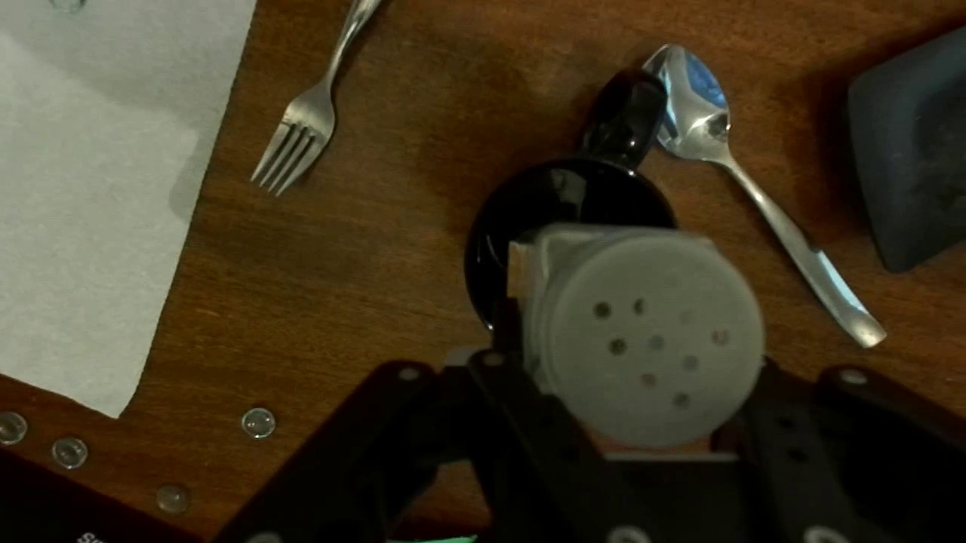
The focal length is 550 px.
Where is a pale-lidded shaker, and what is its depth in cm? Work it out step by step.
Location: (653, 336)
Edge pixels: (522, 338), (764, 338)
Size in the image = 764 - 522 = 242 px
Actual size ≈ 5.2 cm
Depth = focal length · actual size / size in the image = 550 · 5.2 / 242 = 11.8 cm
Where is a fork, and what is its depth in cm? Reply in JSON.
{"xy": [310, 121], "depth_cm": 27.9}
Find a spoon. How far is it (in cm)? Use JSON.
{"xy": [695, 99], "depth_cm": 26.6}
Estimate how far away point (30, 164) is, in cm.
28.4
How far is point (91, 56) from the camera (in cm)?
27.2
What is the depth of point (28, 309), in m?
0.303
